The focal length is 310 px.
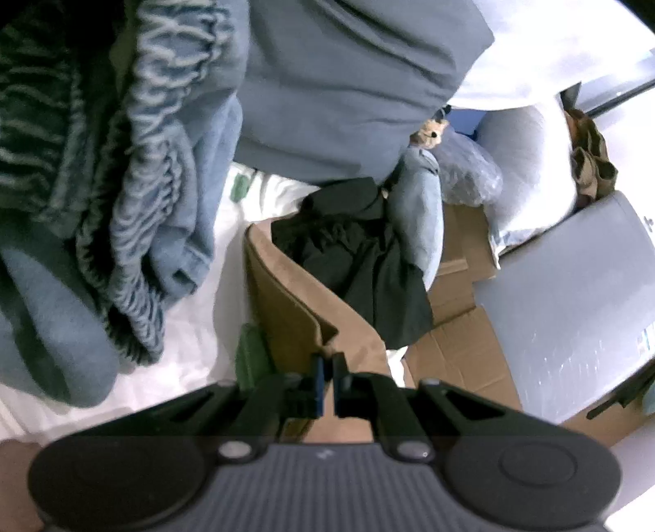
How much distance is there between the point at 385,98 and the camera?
0.348 m

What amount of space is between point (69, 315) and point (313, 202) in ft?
0.988

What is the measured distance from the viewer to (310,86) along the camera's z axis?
28.7 cm

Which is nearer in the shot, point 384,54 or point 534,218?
point 384,54

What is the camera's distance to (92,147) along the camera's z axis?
0.064 metres

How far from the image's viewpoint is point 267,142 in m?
0.311

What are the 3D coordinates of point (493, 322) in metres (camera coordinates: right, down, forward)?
(0.377, 0.121, 0.604)

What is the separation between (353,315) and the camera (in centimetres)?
32.7

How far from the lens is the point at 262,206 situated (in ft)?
1.125

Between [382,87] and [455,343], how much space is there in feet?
1.739

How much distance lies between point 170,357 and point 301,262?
18.6 centimetres

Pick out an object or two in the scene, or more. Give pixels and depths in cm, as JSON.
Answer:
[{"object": "elastic waistband", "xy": [135, 196], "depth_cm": 6.2}, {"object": "grey bin", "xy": [574, 311], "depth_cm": 51.9}]

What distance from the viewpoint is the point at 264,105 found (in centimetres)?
27.5

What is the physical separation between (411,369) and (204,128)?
2.153 feet

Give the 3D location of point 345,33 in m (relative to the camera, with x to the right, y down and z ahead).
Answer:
(0.019, -0.244, 0.247)

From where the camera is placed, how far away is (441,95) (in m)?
0.396

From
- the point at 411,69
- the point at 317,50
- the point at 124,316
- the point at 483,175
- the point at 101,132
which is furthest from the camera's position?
the point at 483,175

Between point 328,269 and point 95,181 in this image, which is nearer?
point 95,181
